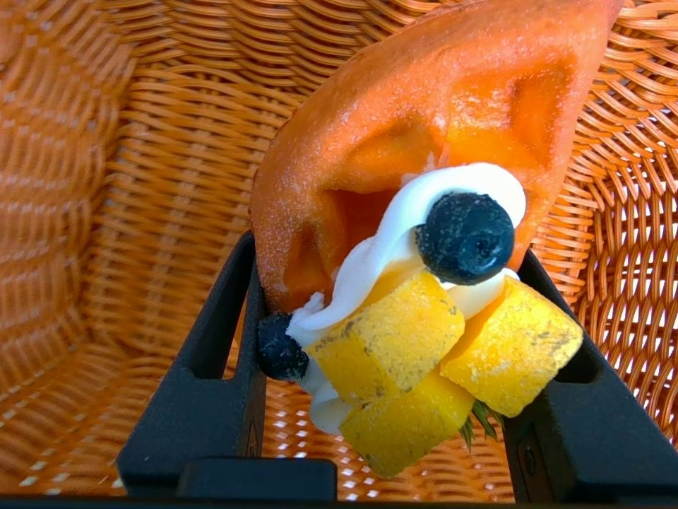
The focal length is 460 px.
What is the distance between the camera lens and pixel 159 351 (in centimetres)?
18.8

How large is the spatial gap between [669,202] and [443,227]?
0.190 metres

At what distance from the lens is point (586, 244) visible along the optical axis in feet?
0.760

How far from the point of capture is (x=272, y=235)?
8.8 centimetres

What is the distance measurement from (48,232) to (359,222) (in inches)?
5.22

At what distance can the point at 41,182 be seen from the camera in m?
0.157

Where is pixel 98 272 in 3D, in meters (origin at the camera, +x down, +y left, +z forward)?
(0.007, 0.098, 0.184)

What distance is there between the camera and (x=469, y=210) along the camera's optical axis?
66mm

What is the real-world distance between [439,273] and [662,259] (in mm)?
184

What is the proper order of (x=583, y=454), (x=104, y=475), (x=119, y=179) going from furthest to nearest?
(x=119, y=179), (x=104, y=475), (x=583, y=454)

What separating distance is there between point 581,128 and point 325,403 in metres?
0.179

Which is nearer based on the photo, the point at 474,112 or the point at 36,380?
the point at 474,112

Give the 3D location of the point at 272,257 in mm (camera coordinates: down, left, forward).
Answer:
(1, 13, 90)

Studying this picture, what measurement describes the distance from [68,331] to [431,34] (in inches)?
6.72

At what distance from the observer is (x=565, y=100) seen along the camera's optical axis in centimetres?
7.4

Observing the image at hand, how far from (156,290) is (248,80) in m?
0.099

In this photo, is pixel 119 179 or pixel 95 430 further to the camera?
pixel 119 179

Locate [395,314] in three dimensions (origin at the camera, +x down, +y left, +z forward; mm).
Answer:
(9, -8, 69)

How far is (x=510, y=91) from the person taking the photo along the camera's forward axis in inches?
2.96

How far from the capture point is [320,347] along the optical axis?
0.075 m

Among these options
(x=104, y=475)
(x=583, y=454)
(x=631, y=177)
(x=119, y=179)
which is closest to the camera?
(x=583, y=454)

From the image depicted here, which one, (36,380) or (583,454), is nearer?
(583,454)

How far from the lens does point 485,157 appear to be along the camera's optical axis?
0.079 metres
